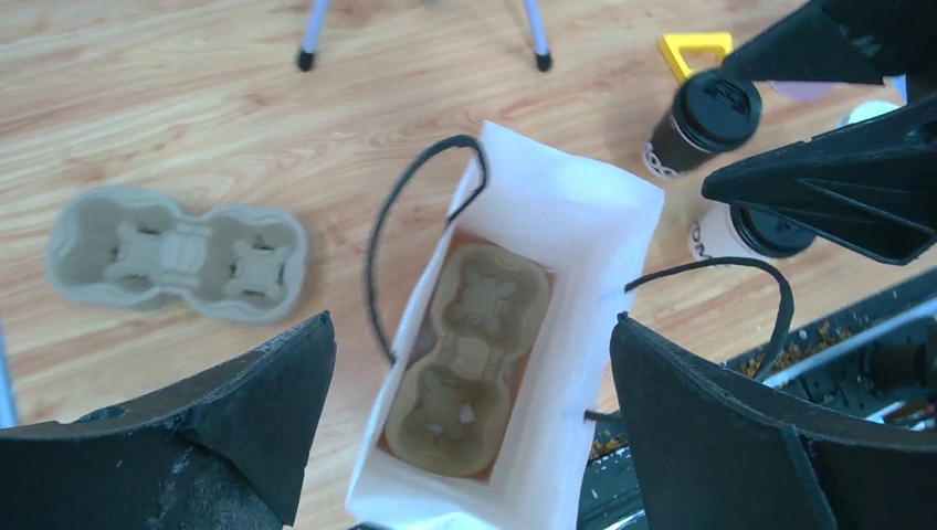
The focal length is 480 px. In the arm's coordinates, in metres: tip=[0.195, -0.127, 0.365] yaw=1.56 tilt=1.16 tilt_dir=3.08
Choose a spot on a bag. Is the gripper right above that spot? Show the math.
Bag: pixel (557, 215)
Spot straight below the gripper: (437, 375)
Error right in the image ≈ 0.079 m
Error up in the image ≈ 0.107 m
Image right, in the arm's axes = (cos(yaw), sin(yaw)) = (cos(1.56), sin(1.56)) = (0.011, 1.000)
Image up, in the arm's axes = (-sin(yaw), cos(yaw)) = (-1.000, 0.011)
Move = error right · image right + error up · image up = 0.079 · (0.011, 1.000) + 0.107 · (-1.000, 0.011) = (-0.106, 0.080) m
Goal = tip + move = (0.195, -0.127) + (-0.106, 0.080) = (0.089, -0.047) m
Length of the move = √((-0.106)² + 0.080²) = 0.133 m
Lined up (within 0.02 m)? 0.133 ≥ 0.02, so no
